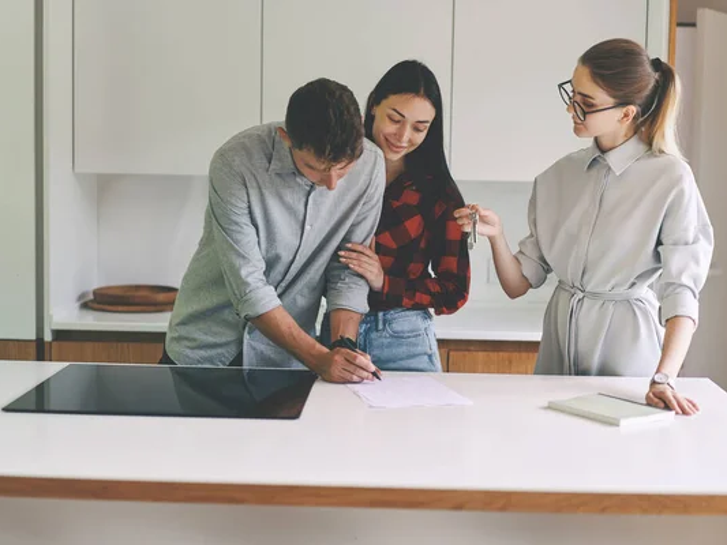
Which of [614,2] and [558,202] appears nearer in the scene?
[558,202]

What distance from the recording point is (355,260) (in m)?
2.09

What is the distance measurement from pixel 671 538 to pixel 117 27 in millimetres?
2629

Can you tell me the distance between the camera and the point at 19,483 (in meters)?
1.36

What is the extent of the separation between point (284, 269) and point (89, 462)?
0.78m

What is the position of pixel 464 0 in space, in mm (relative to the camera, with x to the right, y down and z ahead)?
(356, -960, 3289)

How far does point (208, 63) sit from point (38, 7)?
0.59 metres

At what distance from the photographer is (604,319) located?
7.00 feet

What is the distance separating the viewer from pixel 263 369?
2.11 meters

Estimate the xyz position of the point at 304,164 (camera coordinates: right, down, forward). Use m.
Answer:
(-0.12, -0.22, 1.91)

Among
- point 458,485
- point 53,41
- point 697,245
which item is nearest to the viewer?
point 458,485

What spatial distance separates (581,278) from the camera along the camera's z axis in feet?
7.09

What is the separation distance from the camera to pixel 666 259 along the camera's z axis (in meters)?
2.02

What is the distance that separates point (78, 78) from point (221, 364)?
162 centimetres

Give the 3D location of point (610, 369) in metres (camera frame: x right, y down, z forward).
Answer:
(0.58, 0.23, 2.19)

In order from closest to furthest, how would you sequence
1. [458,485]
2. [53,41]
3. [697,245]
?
[458,485] → [697,245] → [53,41]

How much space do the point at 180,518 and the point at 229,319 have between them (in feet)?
2.34

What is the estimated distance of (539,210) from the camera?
7.35ft

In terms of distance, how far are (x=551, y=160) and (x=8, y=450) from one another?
7.71 feet

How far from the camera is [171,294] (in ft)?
11.3

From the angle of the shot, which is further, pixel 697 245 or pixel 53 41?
pixel 53 41

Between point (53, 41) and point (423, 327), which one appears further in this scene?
point (53, 41)

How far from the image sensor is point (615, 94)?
201cm
